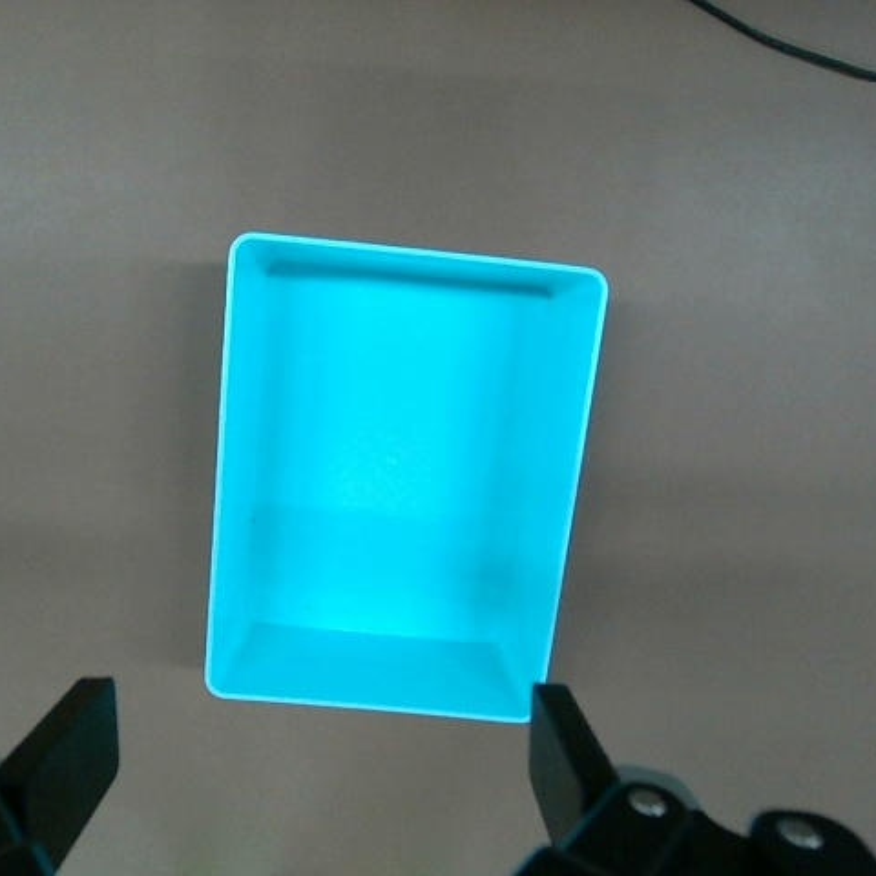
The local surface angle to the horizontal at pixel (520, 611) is 85 deg.
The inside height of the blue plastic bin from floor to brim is 0.094 metres.
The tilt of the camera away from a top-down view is 12 deg.
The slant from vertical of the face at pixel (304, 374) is 89 deg.
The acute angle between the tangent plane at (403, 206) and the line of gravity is 90 deg.
